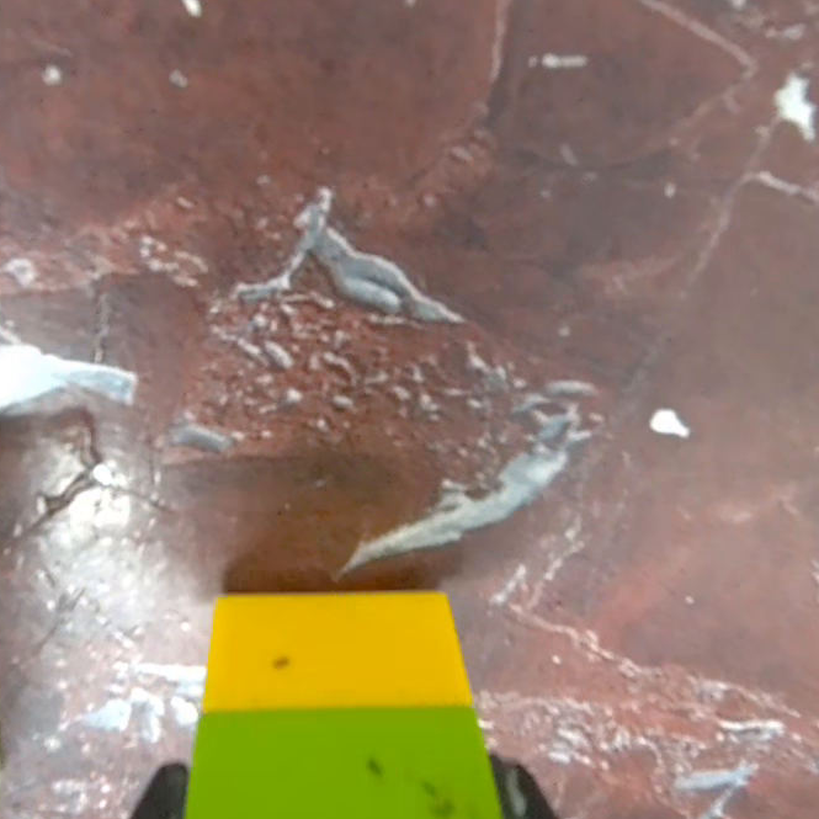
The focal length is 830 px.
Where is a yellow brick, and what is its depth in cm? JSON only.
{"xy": [294, 648], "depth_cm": 10.4}
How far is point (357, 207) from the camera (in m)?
0.099
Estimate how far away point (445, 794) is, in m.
0.083
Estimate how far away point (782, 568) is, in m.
0.122
